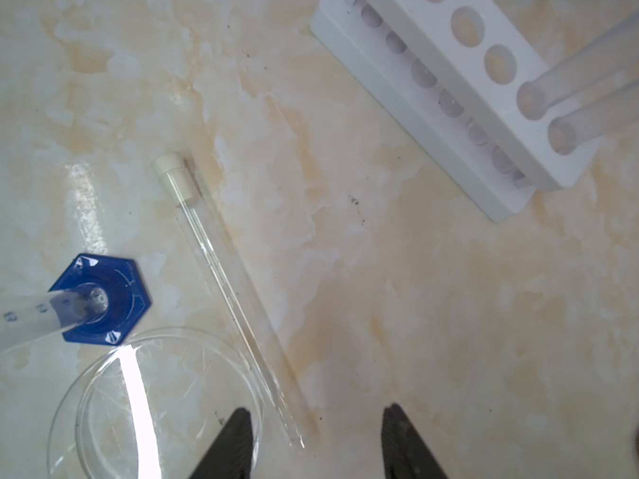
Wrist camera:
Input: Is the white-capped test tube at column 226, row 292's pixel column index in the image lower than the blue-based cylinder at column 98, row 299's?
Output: no
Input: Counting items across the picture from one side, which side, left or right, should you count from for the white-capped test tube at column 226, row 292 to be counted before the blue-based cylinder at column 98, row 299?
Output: right
